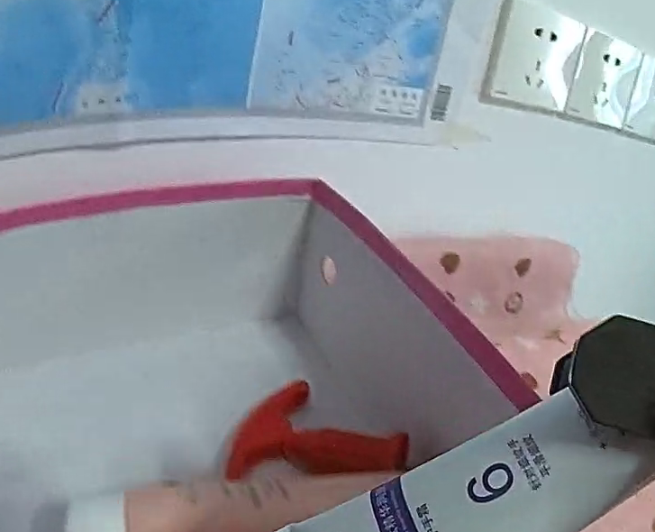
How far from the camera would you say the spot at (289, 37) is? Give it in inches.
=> 12.9 in
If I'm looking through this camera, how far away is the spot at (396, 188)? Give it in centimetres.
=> 41.7 cm
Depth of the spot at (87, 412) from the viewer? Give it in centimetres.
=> 28.9 cm
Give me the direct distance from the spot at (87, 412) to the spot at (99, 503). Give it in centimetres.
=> 12.7 cm
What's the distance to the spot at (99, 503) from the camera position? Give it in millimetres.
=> 174 mm
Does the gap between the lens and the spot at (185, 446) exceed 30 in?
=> no
